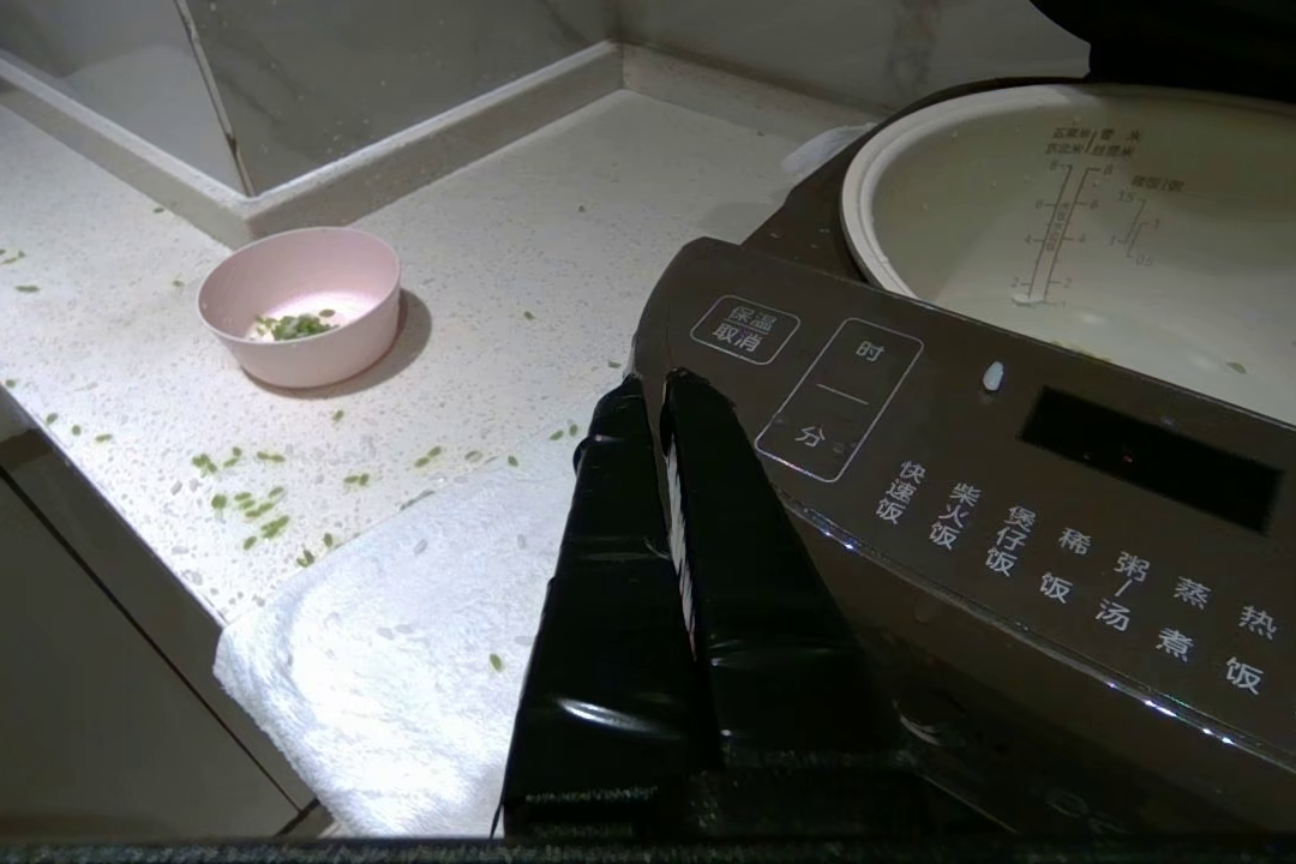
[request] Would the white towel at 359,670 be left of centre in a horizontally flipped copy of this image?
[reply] no
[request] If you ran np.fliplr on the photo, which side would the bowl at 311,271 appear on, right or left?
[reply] right
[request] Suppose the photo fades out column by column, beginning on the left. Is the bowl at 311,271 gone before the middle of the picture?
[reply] yes
